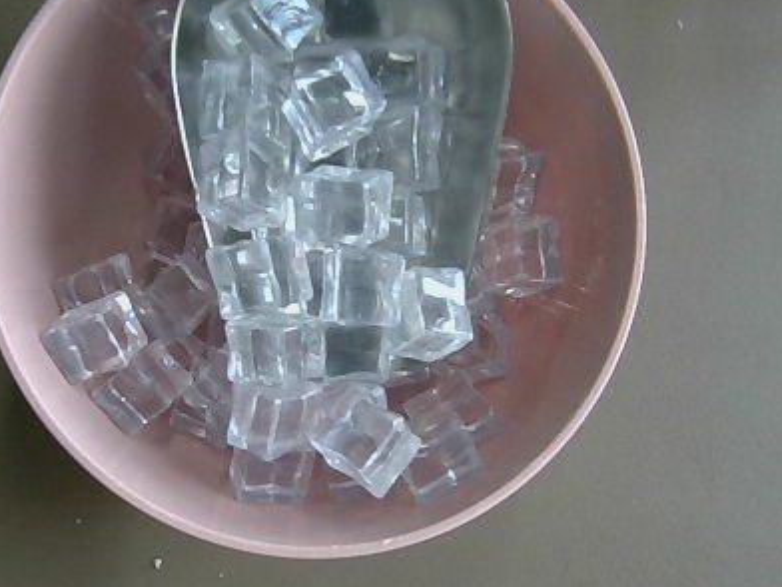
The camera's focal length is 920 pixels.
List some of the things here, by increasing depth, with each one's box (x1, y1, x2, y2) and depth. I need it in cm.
clear ice cube: [311, 401, 421, 499], 27.1 cm
clear ice cube: [319, 248, 405, 327], 27.4 cm
clear ice cube: [393, 268, 473, 361], 27.5 cm
clear ice cube: [289, 166, 393, 248], 27.5 cm
clear ice cube: [361, 36, 449, 106], 28.2 cm
clear ice cube: [225, 313, 325, 385], 28.4 cm
clear ice cube: [355, 104, 443, 192], 28.4 cm
clear ice cube: [227, 383, 317, 461], 28.8 cm
clear ice cube: [405, 419, 487, 503], 29.1 cm
clear ice cube: [321, 323, 395, 383], 29.3 cm
clear ice cube: [40, 292, 148, 383], 29.6 cm
clear ice cube: [90, 343, 192, 435], 30.9 cm
clear ice cube: [229, 449, 315, 505], 31.0 cm
clear ice cube: [52, 254, 134, 311], 31.1 cm
clear ice cube: [403, 369, 505, 445], 31.2 cm
clear ice cube: [479, 216, 563, 297], 31.8 cm

